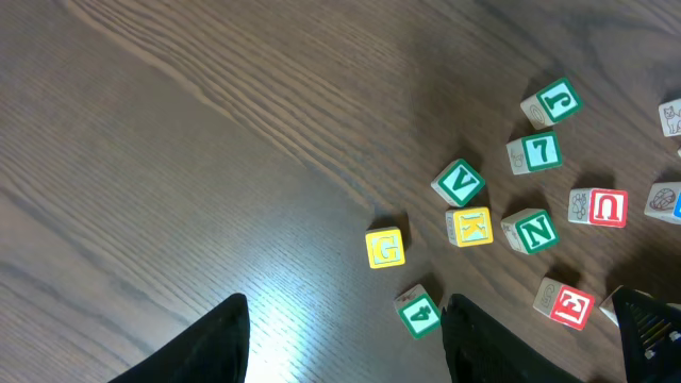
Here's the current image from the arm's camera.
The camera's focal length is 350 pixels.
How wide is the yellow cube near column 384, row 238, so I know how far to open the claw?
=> 0.031m.
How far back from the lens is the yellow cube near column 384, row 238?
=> 0.293m.
